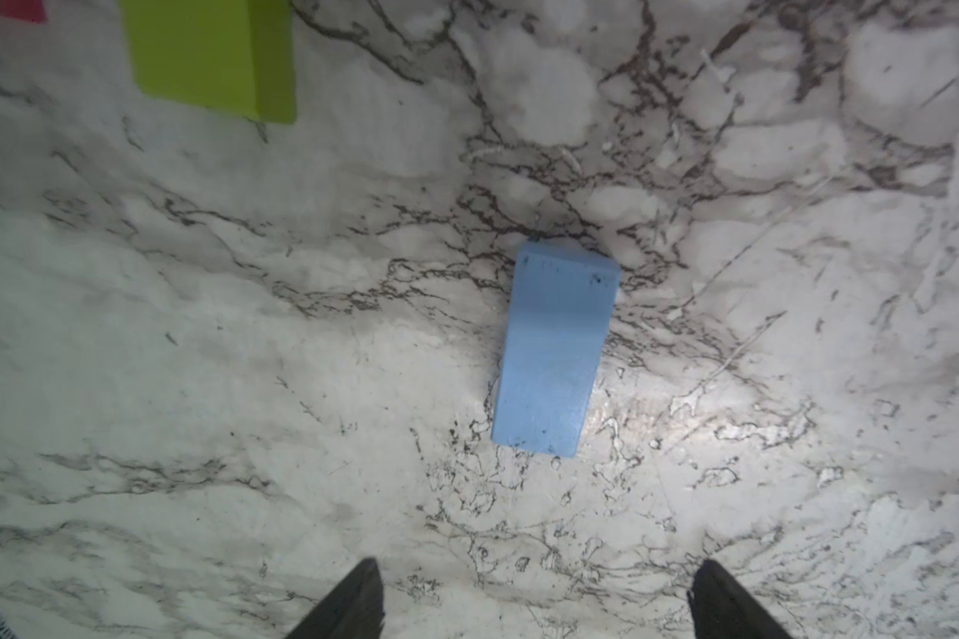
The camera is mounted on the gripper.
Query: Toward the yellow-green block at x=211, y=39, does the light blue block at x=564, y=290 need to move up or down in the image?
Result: up
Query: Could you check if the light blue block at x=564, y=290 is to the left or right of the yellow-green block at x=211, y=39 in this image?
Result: right
